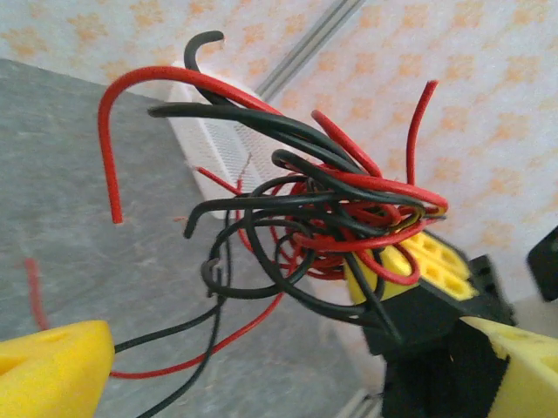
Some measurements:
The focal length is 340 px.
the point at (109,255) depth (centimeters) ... 45.5
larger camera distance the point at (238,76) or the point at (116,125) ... point at (238,76)
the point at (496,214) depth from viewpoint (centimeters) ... 59.5
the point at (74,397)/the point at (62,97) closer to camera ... point at (74,397)
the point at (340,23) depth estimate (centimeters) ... 74.4
